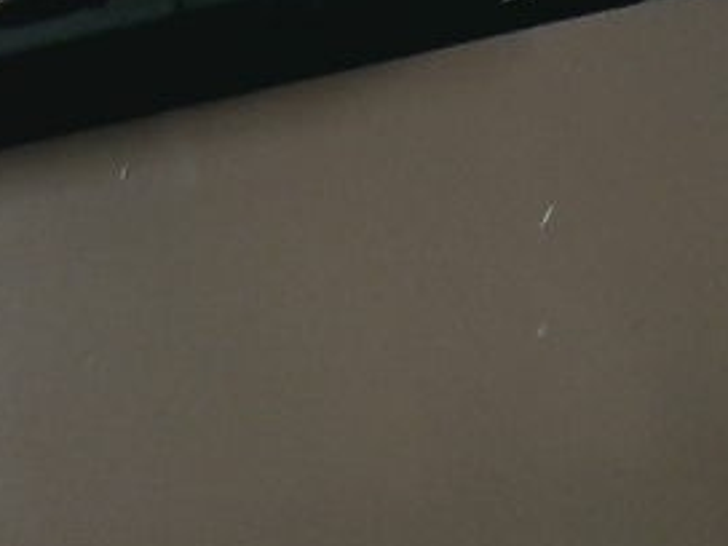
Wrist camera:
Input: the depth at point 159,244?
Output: 46.3 cm
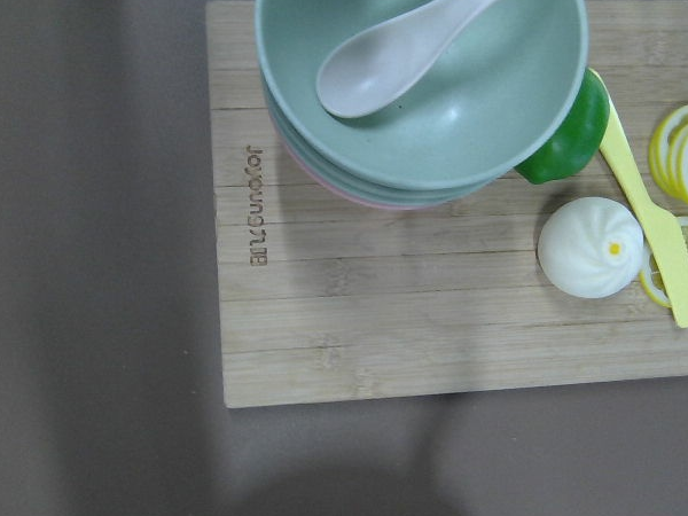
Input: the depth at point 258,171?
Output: 31.0 cm
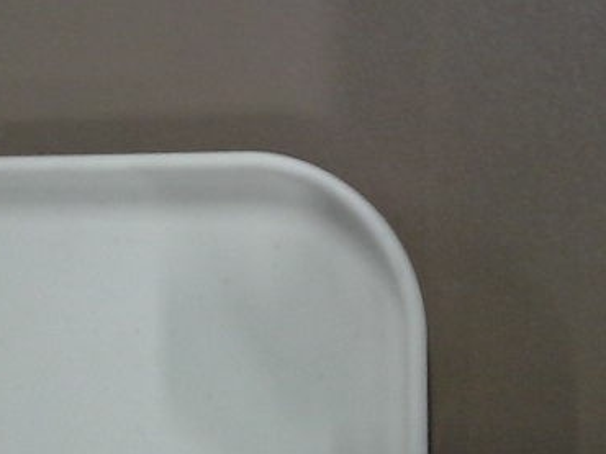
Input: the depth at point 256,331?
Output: 16.1 cm
